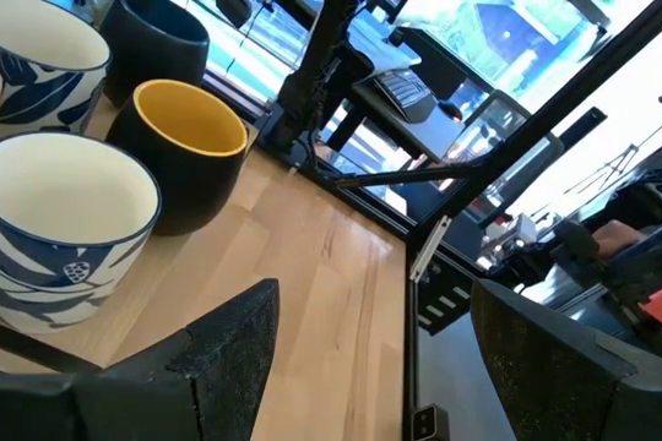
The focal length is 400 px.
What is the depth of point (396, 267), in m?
0.826
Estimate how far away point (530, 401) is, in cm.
7.8
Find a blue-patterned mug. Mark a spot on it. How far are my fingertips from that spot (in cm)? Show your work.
Where the fingertips would meet: pixel (374, 294), depth ≈ 11.0 cm
Blue-patterned mug: pixel (57, 221), depth ≈ 20.4 cm
Ahead = object depth − fingertip depth = 20.4 − 11.0 = 9.4 cm
Right of the fingertips ≈ -15.6 cm
Down from the fingertips ≈ -2.1 cm
Distance = √(ahead² + right² + down²) = √(9.4² + (-15.6)² + (-2.1)²) = 18.3 cm
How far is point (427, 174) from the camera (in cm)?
80.6
